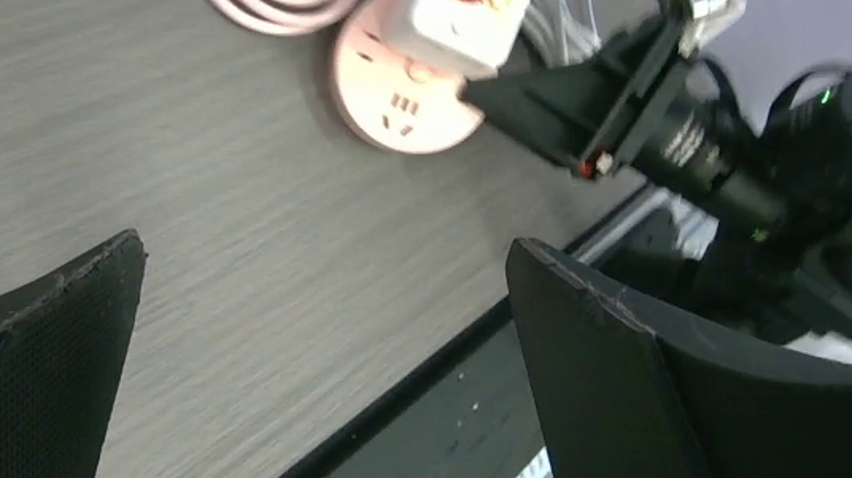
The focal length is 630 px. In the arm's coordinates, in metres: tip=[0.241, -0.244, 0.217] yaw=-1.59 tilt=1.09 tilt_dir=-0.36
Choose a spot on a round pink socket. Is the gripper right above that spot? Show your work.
Round pink socket: pixel (401, 104)
Spot straight below the gripper: (116, 244)
Gap right in the picture ≈ 0.151 m
Gap up in the picture ≈ 0.083 m
Picture right, in the arm's axes = (cos(yaw), sin(yaw)) = (cos(-1.59), sin(-1.59)) = (-0.019, -1.000)
Picture up, in the arm's axes = (-sin(yaw), cos(yaw)) = (1.000, -0.019)
Move = gap right × picture right + gap up × picture up = 0.151 × (-0.019, -1.000) + 0.083 × (1.000, -0.019) = (0.080, -0.153) m
New position = tip + move = (0.241, -0.244) + (0.080, -0.153) = (0.321, -0.397) m
Length of the move = √(0.080² + (-0.153)²) = 0.173 m
Lined up (within 0.02 m)? 0.173 ≥ 0.02, so no
